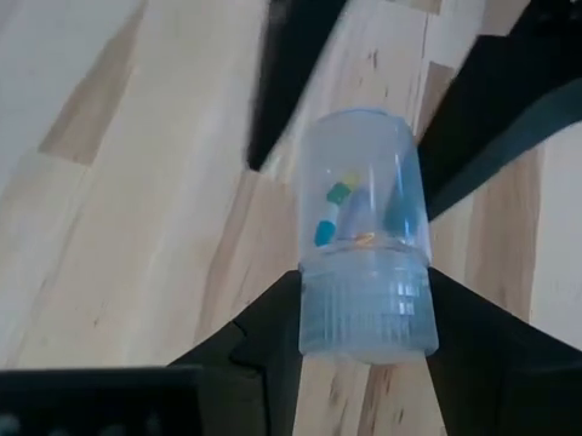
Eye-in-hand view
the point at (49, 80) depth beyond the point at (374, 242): 15cm
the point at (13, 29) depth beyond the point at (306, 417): 5cm
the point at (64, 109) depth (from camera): 24cm
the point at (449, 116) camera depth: 10cm
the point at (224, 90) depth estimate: 25cm
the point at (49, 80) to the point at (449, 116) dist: 24cm
